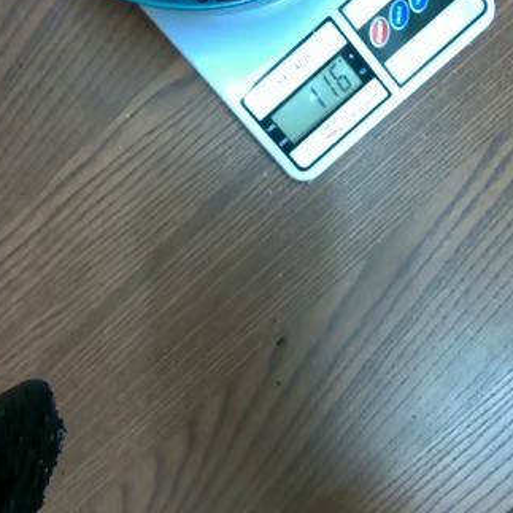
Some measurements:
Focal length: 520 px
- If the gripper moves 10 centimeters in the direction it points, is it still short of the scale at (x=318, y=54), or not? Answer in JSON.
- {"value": true}
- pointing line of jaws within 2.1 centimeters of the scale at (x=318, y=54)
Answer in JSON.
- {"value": false}
